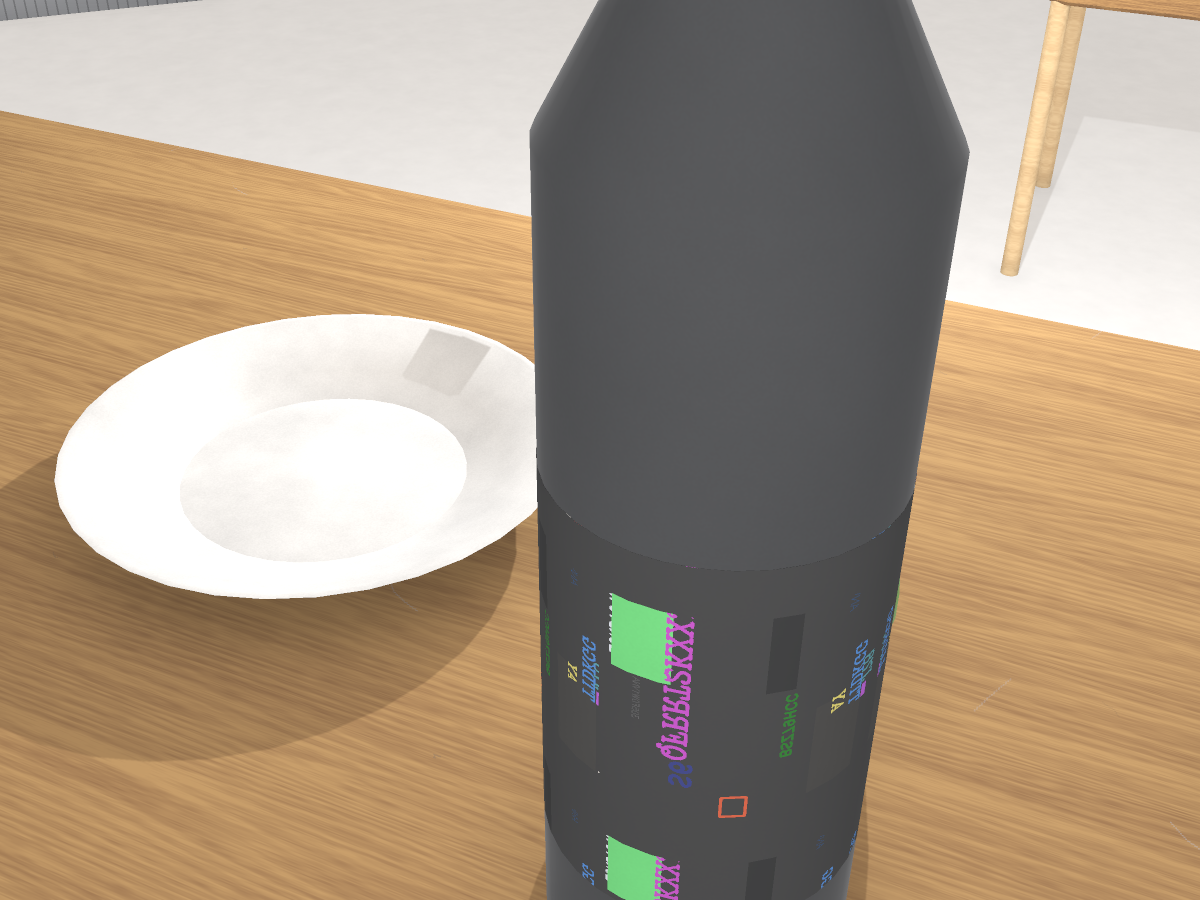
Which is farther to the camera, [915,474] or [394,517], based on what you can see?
[394,517]

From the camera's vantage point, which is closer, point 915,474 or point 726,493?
point 726,493

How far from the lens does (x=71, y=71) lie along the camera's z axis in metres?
2.98

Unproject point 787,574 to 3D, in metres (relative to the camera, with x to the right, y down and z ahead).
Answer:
(0.039, 0.026, 0.289)

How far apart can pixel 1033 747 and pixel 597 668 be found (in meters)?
0.21

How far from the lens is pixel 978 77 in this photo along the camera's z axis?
117.74 inches

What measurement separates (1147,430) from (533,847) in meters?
0.35

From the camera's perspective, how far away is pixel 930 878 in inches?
16.24

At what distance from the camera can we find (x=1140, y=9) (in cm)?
192.7

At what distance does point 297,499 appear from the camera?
0.56 meters

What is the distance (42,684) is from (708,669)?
280mm

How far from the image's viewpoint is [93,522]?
0.52 meters

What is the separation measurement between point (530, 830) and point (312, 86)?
2703mm

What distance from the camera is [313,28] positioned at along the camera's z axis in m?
3.24

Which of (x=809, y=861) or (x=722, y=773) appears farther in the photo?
(x=809, y=861)

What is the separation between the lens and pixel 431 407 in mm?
616

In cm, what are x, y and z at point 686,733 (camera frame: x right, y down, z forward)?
(2.0, 6.4, 31.4)
